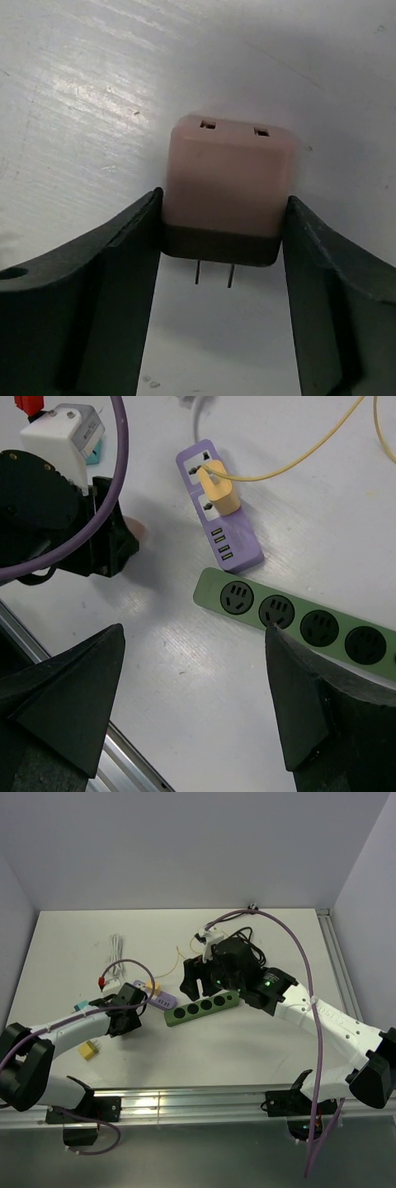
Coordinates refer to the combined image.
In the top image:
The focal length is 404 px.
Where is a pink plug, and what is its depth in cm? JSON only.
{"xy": [232, 175], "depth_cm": 12.8}
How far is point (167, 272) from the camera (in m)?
0.167
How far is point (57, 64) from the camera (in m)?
0.140
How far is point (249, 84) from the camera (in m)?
0.143
